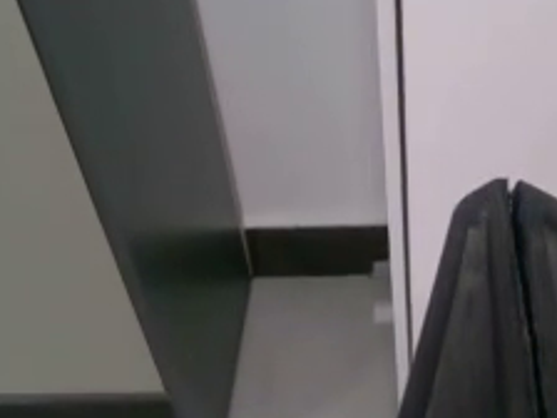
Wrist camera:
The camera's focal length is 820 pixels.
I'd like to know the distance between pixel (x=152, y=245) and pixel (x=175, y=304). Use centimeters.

Roughly 5.8 cm

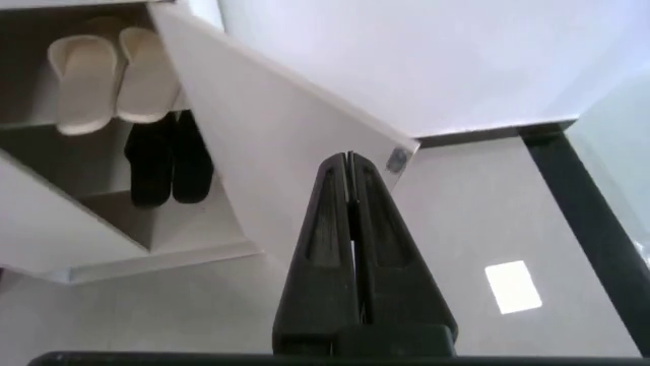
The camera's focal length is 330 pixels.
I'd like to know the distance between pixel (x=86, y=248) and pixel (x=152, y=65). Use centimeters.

Roughly 47.4 cm

